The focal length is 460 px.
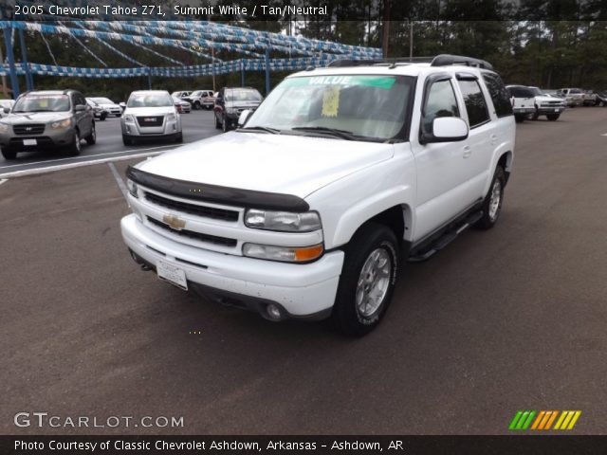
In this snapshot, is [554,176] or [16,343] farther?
[554,176]

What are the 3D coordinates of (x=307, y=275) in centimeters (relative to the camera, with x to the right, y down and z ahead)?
(2, 27, 263)

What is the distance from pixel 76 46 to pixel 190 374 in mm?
67215

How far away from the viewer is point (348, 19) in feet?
190

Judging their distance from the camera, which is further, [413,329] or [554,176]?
[554,176]

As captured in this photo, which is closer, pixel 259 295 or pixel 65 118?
pixel 259 295

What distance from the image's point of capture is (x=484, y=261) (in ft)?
15.8

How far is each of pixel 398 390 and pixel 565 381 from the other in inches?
40.8

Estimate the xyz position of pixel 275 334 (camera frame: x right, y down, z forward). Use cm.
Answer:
(-20, 78, 338)

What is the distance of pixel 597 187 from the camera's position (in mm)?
8148

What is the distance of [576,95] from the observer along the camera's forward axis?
3906 centimetres

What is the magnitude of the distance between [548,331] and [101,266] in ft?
13.3

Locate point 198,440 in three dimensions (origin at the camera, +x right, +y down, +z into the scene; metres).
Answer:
(-0.54, 1.10, 2.41)

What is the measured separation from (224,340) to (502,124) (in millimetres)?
4144

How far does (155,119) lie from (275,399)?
12.6 meters

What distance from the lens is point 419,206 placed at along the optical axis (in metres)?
3.64

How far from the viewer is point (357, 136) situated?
357 cm

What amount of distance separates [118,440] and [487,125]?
454cm

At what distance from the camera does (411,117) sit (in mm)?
3576

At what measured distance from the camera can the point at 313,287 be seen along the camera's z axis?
266cm

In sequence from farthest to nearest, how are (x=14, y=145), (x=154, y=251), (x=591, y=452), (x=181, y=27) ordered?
(x=181, y=27), (x=14, y=145), (x=154, y=251), (x=591, y=452)

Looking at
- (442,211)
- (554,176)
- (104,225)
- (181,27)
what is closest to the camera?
(442,211)

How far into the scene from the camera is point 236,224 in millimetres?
2707
